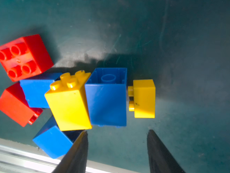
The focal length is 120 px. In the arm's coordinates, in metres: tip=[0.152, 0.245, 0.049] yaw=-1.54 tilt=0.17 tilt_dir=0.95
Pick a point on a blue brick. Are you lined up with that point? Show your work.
Blue brick: pixel (108, 100)
Spot straight below the gripper: (115, 128)
Error right in the image ≈ -0.005 m
Error up in the image ≈ 0.027 m
Image right, in the arm's axes = (cos(yaw), sin(yaw)) = (cos(-1.54), sin(-1.54)) = (0.031, -1.000)
Image up, in the arm's axes = (-sin(yaw), cos(yaw)) = (1.000, 0.031)
Move = error right × image right + error up × image up = -0.005 × (0.031, -1.000) + 0.027 × (1.000, 0.031) = (0.027, 0.006) m
Goal = tip + move = (0.152, 0.245) + (0.027, 0.006) = (0.179, 0.251) m
Length of the move = √(0.027² + 0.006²) = 0.028 m
Lined up (within 0.02 m)? 0.028 ≥ 0.02, so no
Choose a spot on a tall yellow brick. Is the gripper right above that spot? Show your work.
Tall yellow brick: pixel (69, 102)
Spot straight below the gripper: (115, 128)
Error right in the image ≈ -0.038 m
Error up in the image ≈ 0.022 m
Image right, in the arm's axes = (cos(yaw), sin(yaw)) = (cos(-1.54), sin(-1.54)) = (0.031, -1.000)
Image up, in the arm's axes = (-sin(yaw), cos(yaw)) = (1.000, 0.031)
Move = error right × image right + error up × image up = -0.038 × (0.031, -1.000) + 0.022 × (1.000, 0.031) = (0.021, 0.039) m
Goal = tip + move = (0.152, 0.245) + (0.021, 0.039) = (0.173, 0.284) m
Length of the move = √(0.021² + 0.039²) = 0.044 m
Lined up (within 0.02 m)? 0.044 ≥ 0.02, so no
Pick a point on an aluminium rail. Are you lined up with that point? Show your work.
Aluminium rail: pixel (0, 154)
Spot straight below the gripper: (115, 128)
Error right in the image ≈ -0.192 m
Error up in the image ≈ -0.107 m
Image right, in the arm's axes = (cos(yaw), sin(yaw)) = (cos(-1.54), sin(-1.54)) = (0.031, -1.000)
Image up, in the arm's axes = (-sin(yaw), cos(yaw)) = (1.000, 0.031)
Move = error right × image right + error up × image up = -0.192 × (0.031, -1.000) + (-0.107) × (1.000, 0.031) = (-0.113, 0.189) m
Goal = tip + move = (0.152, 0.245) + (-0.113, 0.189) = (0.039, 0.434) m
Length of the move = √((-0.113)² + 0.189²) = 0.220 m
Lined up (within 0.02 m)? 0.220 ≥ 0.02, so no
